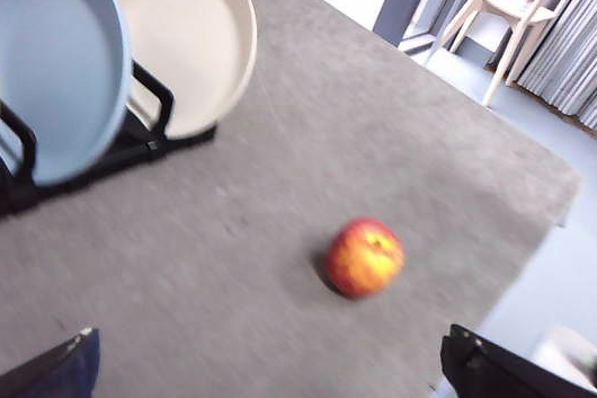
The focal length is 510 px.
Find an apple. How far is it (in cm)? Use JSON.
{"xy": [364, 257], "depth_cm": 48.9}
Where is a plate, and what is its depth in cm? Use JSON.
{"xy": [192, 17], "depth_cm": 58.1}
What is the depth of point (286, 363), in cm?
44.9
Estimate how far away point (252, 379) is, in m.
0.428
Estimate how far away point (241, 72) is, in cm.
54.1
